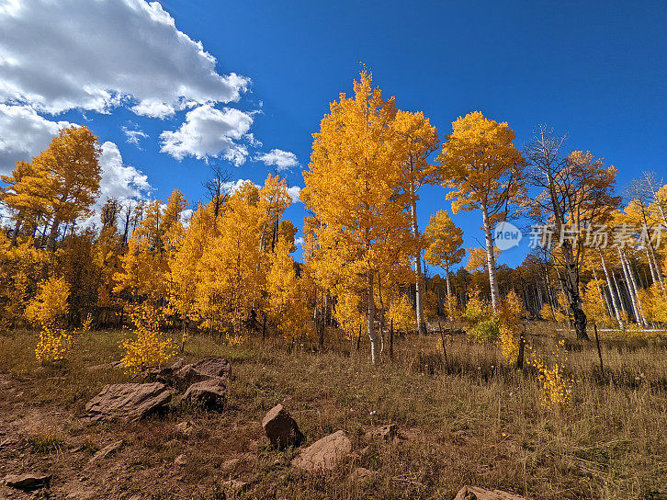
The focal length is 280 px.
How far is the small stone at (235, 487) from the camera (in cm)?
377.2
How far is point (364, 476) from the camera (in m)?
3.883
